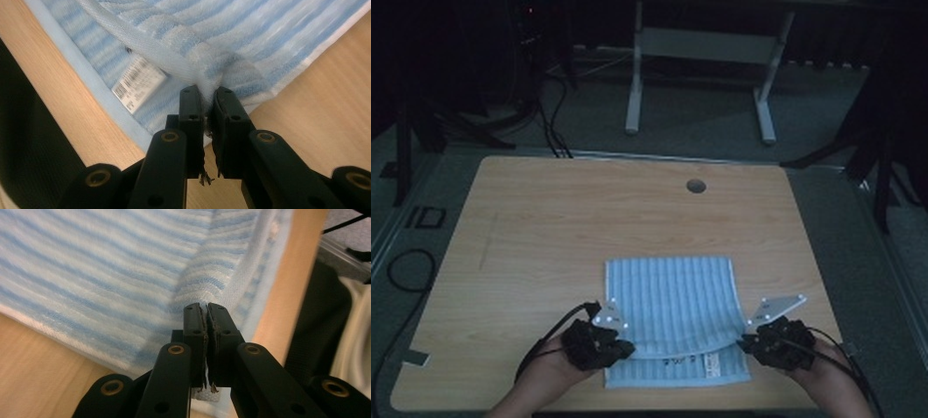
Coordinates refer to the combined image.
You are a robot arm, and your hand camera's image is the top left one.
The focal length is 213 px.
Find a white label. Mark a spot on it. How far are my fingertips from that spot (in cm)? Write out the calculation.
Where the fingertips would meet: pixel (201, 106), depth ~ 11.2 cm
White label: pixel (139, 82), depth ~ 16.5 cm
Forward = object depth - fingertip depth = 16.5 - 11.2 = 5.3 cm
Right of the fingertips ~ -4.4 cm
Down from the fingertips ~ -1.6 cm
Distance = sqrt(forward**2 + right**2 + down**2) = sqrt(5.3**2 + (-4.4)**2 + (-1.6)**2) = 7.1 cm
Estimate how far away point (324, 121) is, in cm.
17.0
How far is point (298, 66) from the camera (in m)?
0.17
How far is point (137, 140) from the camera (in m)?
0.16
